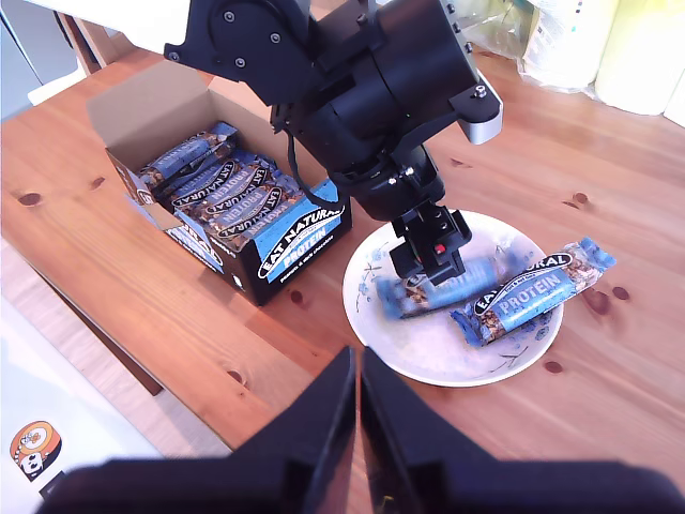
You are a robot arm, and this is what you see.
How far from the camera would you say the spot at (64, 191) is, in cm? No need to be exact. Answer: 63 cm.
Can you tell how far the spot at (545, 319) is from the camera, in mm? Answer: 420 mm.
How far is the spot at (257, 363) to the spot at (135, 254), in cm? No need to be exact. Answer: 21 cm.
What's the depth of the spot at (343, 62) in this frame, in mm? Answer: 255 mm.
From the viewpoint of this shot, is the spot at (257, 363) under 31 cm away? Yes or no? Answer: No.
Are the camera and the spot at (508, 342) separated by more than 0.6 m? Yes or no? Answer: No.
